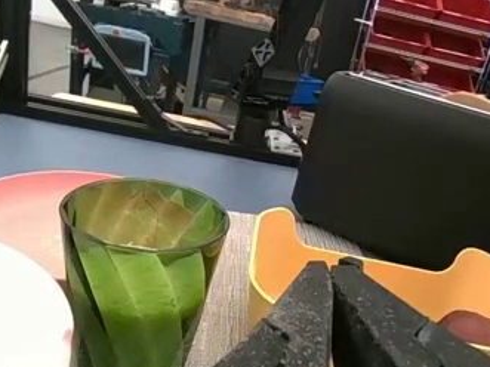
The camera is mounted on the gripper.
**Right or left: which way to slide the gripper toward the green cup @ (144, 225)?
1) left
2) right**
1

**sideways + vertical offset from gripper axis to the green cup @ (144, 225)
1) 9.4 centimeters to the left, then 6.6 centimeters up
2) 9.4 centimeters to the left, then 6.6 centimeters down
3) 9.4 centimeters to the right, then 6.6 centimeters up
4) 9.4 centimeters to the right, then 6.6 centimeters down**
2

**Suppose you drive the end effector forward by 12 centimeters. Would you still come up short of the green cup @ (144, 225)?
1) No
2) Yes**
2

